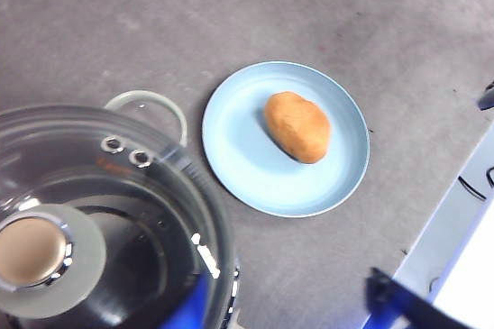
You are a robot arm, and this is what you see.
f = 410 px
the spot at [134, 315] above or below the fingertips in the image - below
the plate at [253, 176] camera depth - 47.6 cm
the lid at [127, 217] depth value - 38.8 cm
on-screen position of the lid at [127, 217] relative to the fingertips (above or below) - above
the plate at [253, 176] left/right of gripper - left
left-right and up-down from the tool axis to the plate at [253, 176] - left by 3.8 cm, then down by 6.9 cm
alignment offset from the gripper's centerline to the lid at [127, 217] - left by 15.0 cm, then down by 8.0 cm
